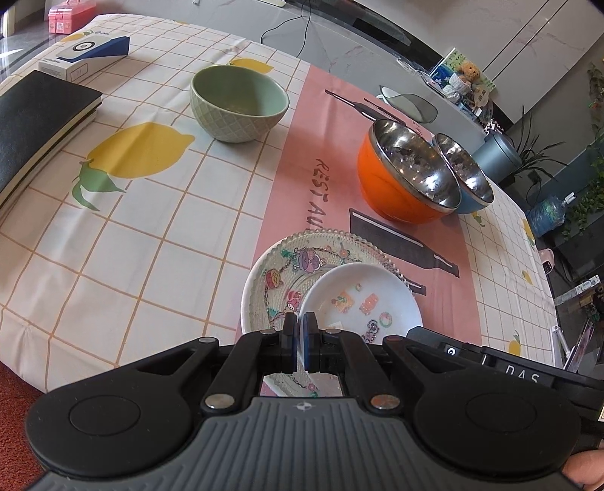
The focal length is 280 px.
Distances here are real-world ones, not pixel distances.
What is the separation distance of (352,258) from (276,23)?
1.39 metres

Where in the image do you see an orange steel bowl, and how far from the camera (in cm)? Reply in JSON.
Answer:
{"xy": [400, 189], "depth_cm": 24.1}

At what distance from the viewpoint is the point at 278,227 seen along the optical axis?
0.773 ft

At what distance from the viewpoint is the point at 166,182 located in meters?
0.21

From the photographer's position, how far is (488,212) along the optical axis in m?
0.47

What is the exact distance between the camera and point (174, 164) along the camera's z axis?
8.68 inches

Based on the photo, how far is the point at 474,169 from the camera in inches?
14.53

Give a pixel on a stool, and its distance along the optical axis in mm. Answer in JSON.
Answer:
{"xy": [408, 106], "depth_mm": 1078}

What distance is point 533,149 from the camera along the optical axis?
4.642ft

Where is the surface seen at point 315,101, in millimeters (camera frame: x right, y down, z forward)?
(17, -218, 368)

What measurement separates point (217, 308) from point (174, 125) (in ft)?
0.61

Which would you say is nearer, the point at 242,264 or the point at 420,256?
the point at 242,264

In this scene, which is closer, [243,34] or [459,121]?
[243,34]

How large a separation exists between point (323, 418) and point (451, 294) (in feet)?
0.97

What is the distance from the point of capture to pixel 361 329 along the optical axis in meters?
0.19

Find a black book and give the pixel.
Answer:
(34, 121)

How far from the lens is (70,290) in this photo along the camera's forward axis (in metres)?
0.14

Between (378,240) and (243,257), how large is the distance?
0.14 meters

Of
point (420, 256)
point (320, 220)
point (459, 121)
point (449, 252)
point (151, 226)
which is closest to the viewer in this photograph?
point (151, 226)

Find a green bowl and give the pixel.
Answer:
[238,110]

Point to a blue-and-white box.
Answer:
(87, 57)

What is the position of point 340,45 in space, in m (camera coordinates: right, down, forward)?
(0.186, -1.019, 1.113)

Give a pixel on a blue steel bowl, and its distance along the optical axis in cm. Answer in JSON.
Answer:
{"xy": [472, 196], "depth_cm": 30.5}
